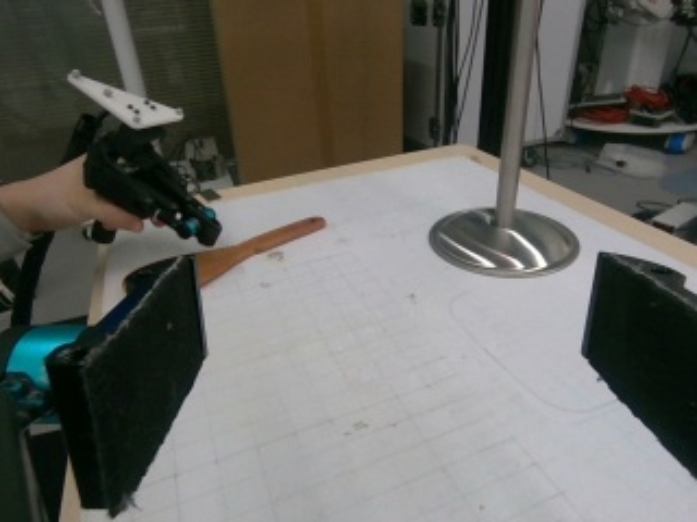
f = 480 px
> Determine whether the spot at pixel x=641, y=451 is located at a distance greater than 39 centimetres from the camera.
No.
> What distance is there between the spot at pixel x=430, y=407 and the spot at pixel x=223, y=425, in centimetres?
Around 13.2 centimetres, point to point.
> Where in the image do you see a spatula, and how far from the camera (in centimetres)? Not visible? Then just say "null".
x=238, y=253, 48.6 centimetres
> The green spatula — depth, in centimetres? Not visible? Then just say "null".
null
